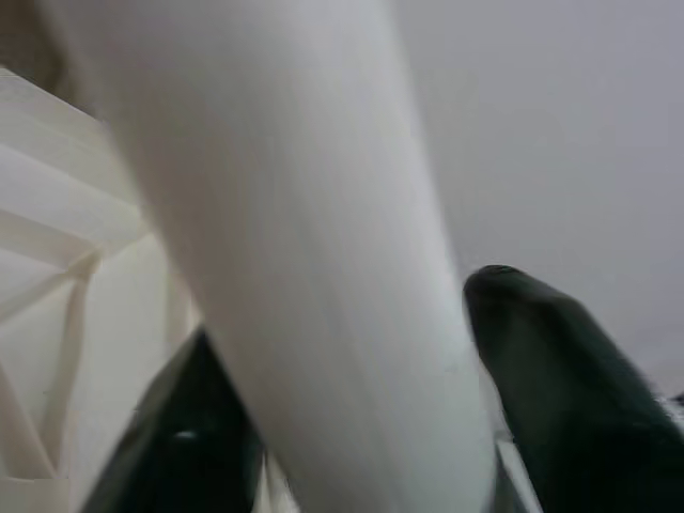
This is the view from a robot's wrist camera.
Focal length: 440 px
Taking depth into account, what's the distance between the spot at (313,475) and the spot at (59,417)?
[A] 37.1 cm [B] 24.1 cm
[B] 24.1 cm
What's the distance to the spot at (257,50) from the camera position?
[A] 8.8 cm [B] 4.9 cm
[B] 4.9 cm
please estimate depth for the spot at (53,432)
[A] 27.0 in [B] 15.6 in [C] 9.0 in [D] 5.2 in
[C] 9.0 in
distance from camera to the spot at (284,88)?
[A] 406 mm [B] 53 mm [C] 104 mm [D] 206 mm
[B] 53 mm
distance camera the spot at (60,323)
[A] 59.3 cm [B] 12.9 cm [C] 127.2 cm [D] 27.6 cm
[D] 27.6 cm
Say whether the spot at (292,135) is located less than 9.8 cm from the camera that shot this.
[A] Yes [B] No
[A] Yes
